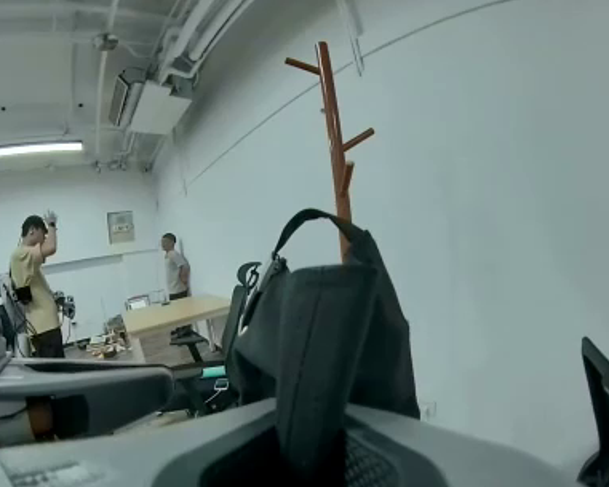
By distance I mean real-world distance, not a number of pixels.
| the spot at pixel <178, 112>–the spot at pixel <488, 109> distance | 309 cm |
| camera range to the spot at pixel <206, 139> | 246 cm |
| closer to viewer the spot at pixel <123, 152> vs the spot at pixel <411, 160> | The spot at pixel <411, 160> |
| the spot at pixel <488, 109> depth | 72 cm |
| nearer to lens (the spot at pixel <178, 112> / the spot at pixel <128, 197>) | The spot at pixel <178, 112> |
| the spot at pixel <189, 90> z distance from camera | 237 cm |
